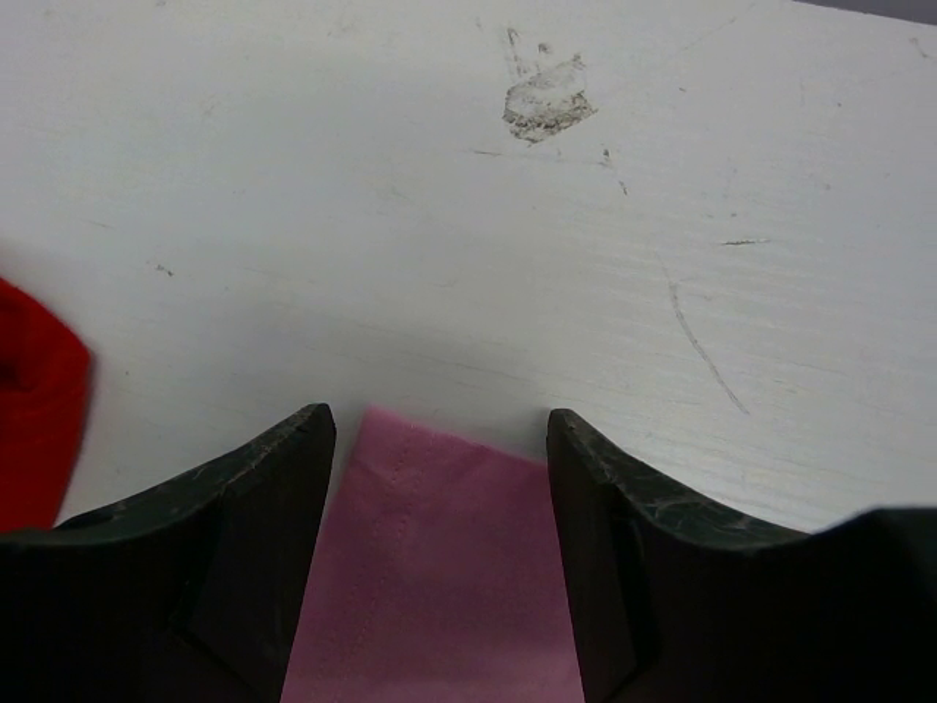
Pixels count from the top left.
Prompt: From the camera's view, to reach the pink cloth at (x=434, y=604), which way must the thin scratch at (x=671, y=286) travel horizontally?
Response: left

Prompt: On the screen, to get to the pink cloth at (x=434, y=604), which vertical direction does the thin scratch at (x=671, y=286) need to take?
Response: down

